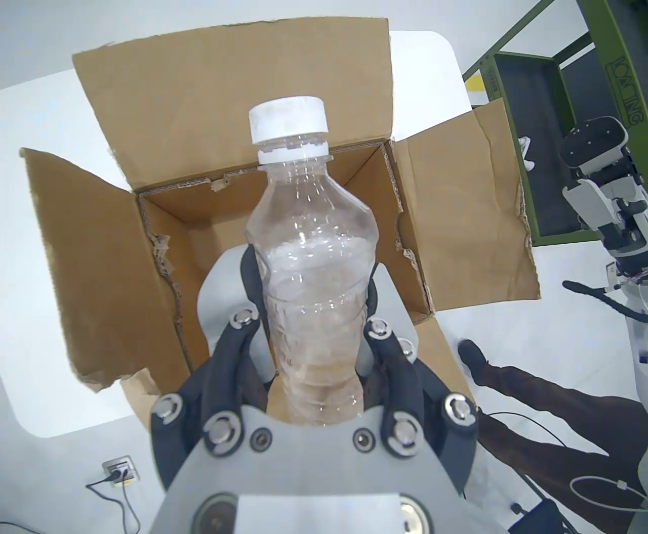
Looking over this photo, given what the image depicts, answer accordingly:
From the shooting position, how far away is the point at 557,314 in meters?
1.33

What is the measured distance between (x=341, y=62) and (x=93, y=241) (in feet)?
0.94

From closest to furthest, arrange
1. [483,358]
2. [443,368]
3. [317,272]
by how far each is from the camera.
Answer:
[317,272] → [443,368] → [483,358]

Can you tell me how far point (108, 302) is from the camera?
0.566 feet

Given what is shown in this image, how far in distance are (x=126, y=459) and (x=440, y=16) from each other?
2.65 metres

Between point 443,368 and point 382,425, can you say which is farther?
point 443,368

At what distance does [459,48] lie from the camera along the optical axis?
1269 millimetres

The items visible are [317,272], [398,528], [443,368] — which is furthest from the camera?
[443,368]

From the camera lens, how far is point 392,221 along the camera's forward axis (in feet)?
1.11

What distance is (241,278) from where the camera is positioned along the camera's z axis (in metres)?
0.11

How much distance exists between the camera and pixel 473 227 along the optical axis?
28.7 centimetres

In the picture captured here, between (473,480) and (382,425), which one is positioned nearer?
(382,425)

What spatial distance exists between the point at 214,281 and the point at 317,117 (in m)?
0.08

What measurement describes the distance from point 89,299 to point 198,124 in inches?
7.47

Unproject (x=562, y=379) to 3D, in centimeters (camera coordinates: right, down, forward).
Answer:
(142.3, 64.1, 127.8)

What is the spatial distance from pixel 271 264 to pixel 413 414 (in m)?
0.08

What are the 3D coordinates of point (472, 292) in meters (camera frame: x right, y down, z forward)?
(0.195, 0.029, 0.296)

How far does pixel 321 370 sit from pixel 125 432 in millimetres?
1205

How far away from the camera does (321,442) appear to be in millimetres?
58

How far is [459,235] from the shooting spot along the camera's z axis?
0.963ft

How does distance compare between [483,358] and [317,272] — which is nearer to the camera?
[317,272]

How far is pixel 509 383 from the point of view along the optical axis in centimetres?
97.2

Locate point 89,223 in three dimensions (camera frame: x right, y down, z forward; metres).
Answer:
(-0.171, -0.034, 0.174)
